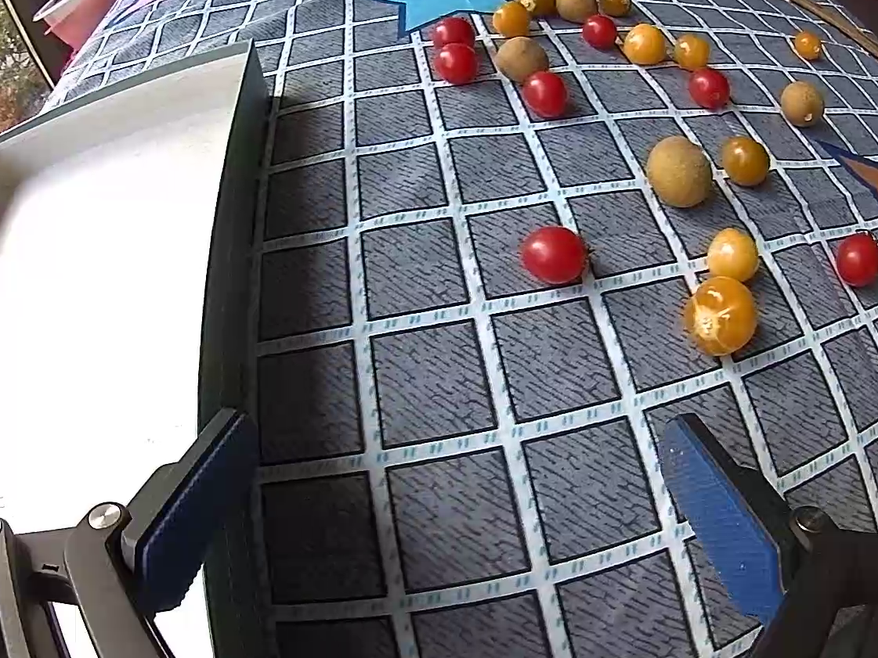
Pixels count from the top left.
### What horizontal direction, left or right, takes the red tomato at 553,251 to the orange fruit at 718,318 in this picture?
right

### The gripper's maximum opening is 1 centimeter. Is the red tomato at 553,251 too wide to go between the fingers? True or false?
true

